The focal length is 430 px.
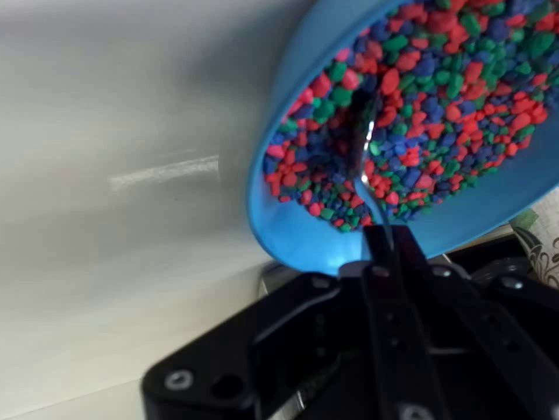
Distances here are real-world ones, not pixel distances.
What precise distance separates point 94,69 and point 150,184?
7.2 centimetres

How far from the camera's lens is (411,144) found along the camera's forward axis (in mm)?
197

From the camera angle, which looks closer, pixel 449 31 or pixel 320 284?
pixel 320 284

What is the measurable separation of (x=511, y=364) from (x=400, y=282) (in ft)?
0.14

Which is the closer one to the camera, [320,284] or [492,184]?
[320,284]

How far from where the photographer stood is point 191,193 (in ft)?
0.81

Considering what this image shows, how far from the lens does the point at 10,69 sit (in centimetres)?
16.5

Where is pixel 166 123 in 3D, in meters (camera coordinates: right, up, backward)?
(-0.052, 0.040, -0.203)

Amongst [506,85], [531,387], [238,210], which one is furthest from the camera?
[238,210]

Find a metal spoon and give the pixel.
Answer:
[371, 201]

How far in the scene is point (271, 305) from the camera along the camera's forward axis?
109 millimetres

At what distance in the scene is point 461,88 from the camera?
179 mm

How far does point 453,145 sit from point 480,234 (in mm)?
62

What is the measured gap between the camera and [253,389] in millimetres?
88

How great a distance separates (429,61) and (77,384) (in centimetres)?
42.1

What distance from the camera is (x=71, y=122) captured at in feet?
0.62

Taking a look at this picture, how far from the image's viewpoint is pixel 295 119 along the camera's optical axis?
0.16 metres

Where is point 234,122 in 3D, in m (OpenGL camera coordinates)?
(-0.022, 0.043, -0.213)
